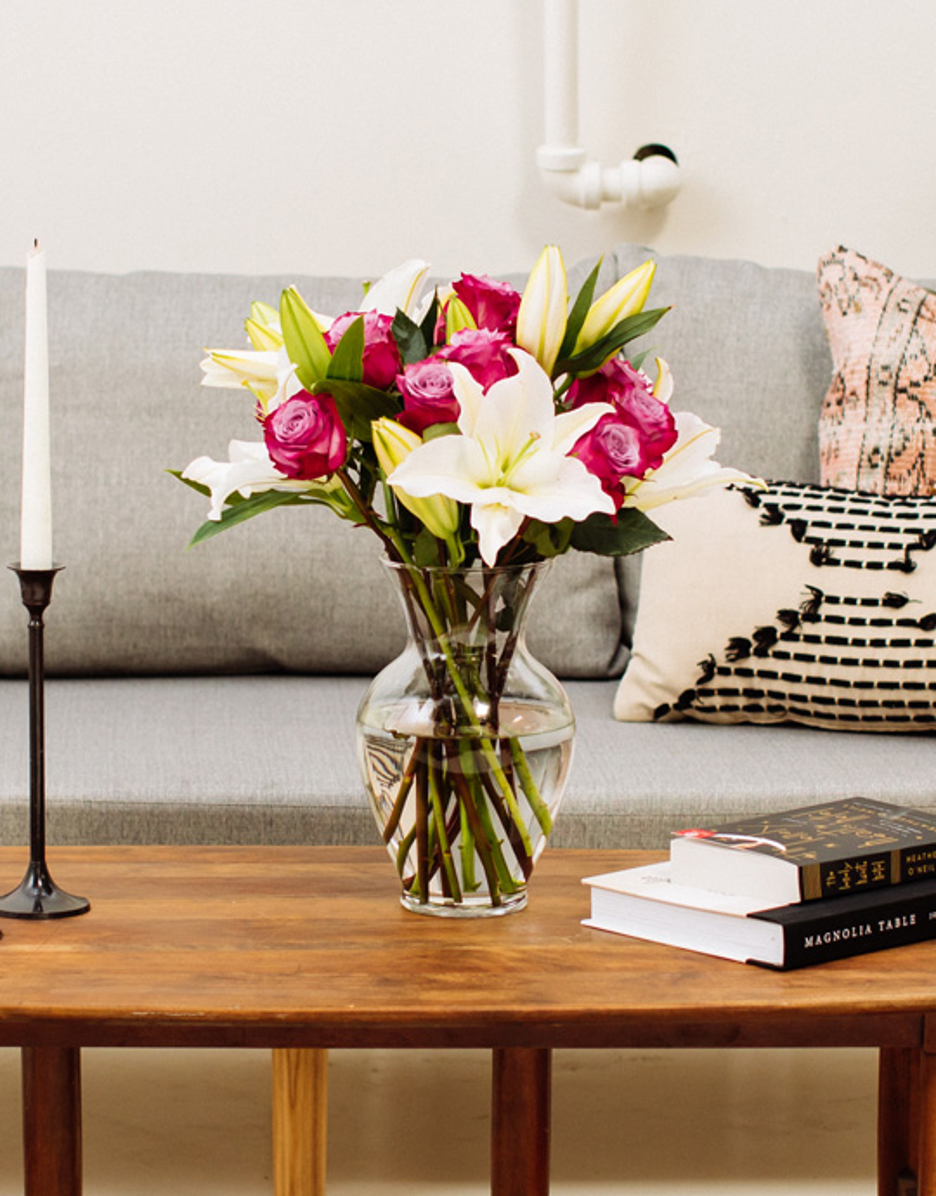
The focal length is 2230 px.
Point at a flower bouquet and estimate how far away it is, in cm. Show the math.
Pixel: (463, 522)
Endpoints: (463, 278), (474, 912)
Size in pixels = sqrt((474 - 463)**2 + (912 - 278)**2) = 634 px
Physical size ~ 42.3 cm
Depth = focal length * physical size / size in pixels = 2230 * 42.3 / 634 = 148.8 cm
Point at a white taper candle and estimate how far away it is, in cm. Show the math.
Pixel: (37, 425)
Endpoints: (37, 241), (37, 567)
Size in pixels = 567 - 241 = 326 px
Physical size ~ 21.8 cm
Depth = focal length * physical size / size in pixels = 2230 * 21.8 / 326 = 149.1 cm
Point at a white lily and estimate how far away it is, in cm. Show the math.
Pixel: (508, 456)
Endpoints: (389, 479), (611, 409)
Size in pixels = sqrt((611 - 389)**2 + (479 - 409)**2) = 233 px
Physical size ~ 14.6 cm
Depth = focal length * physical size / size in pixels = 2230 * 14.6 / 233 = 139.7 cm
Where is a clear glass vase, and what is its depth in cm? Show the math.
Pixel: (465, 742)
Endpoints: (465, 569), (465, 916)
Size in pixels = 916 - 569 = 347 px
Physical size ~ 23.5 cm
Depth = focal length * physical size / size in pixels = 2230 * 23.5 / 347 = 151.0 cm
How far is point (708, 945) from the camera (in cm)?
148.5
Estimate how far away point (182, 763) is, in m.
2.036
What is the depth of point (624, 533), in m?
1.479
